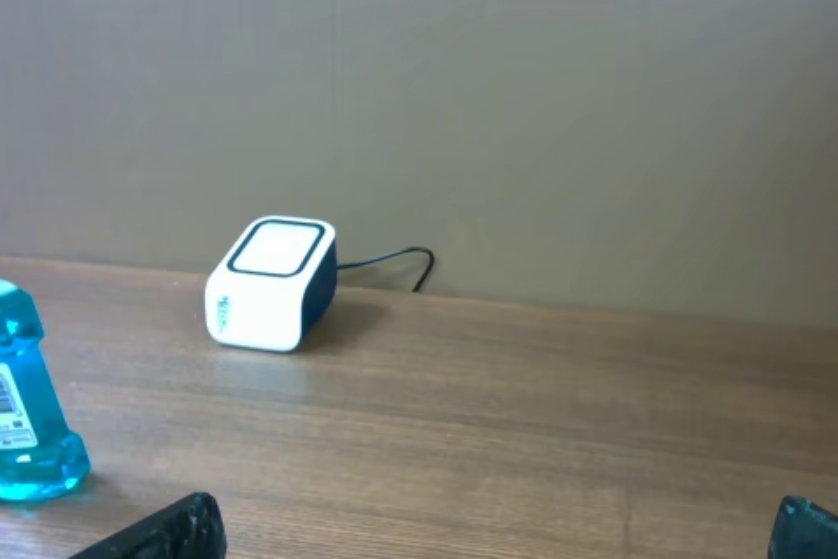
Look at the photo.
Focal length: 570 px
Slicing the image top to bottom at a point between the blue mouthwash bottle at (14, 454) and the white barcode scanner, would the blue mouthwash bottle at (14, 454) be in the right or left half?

left

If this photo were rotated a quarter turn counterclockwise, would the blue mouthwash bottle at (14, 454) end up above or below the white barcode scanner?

below

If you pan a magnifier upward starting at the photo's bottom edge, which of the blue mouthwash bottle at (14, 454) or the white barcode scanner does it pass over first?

the blue mouthwash bottle

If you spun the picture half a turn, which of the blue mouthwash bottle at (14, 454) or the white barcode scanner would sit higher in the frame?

the blue mouthwash bottle

